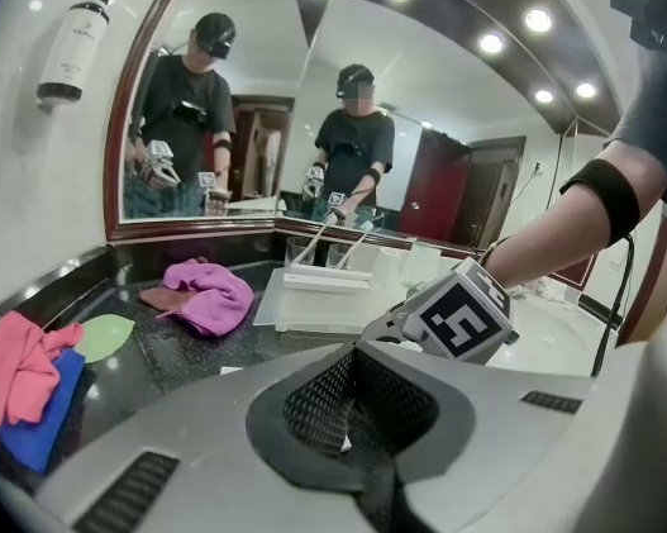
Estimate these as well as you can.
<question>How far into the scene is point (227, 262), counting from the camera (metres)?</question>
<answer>Point (227, 262) sits about 0.456 m away.</answer>
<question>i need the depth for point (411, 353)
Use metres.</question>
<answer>Roughly 0.091 m.</answer>
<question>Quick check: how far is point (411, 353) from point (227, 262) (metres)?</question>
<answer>0.480 m</answer>
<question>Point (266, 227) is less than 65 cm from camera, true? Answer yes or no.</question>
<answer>Yes</answer>
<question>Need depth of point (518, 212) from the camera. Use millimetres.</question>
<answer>Somewhere near 1146 mm.</answer>
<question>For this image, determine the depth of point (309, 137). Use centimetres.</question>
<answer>Looks like 153.3 cm.</answer>
